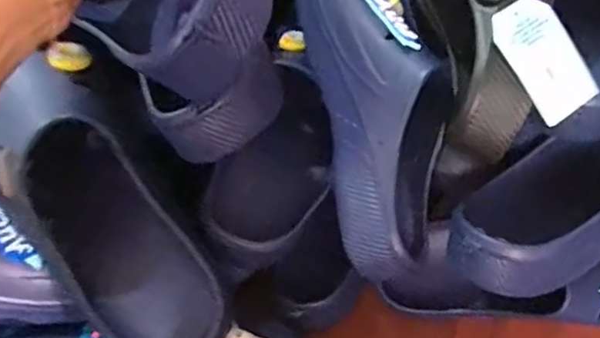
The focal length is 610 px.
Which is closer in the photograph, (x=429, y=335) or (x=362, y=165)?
(x=362, y=165)

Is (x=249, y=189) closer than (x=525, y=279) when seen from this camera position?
No

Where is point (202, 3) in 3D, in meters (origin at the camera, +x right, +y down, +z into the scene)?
(-0.048, -0.085, 0.352)

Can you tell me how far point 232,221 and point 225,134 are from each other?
0.093 m

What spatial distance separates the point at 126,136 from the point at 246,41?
198 mm

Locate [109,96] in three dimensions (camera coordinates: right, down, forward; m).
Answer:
(-0.142, -0.053, 0.521)

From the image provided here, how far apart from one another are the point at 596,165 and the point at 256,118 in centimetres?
27.2

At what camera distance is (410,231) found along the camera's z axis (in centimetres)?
48.4

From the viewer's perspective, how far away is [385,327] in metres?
0.537

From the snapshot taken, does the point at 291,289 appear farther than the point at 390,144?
Yes

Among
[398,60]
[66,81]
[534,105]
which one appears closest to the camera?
[534,105]

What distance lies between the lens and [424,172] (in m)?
0.492

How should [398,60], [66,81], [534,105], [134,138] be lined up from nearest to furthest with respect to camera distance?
[534,105] → [398,60] → [66,81] → [134,138]

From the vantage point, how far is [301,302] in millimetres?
530

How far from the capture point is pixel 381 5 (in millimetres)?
464

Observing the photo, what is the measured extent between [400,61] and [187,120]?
15.2 centimetres

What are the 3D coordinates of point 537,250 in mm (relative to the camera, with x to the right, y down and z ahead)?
(169, 57, 410)

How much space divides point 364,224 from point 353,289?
114 millimetres

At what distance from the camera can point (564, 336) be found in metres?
0.523

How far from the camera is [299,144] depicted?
0.543 meters

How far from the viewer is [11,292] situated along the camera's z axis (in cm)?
49.3

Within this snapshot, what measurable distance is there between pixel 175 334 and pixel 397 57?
26.0cm

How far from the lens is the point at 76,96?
0.506 meters
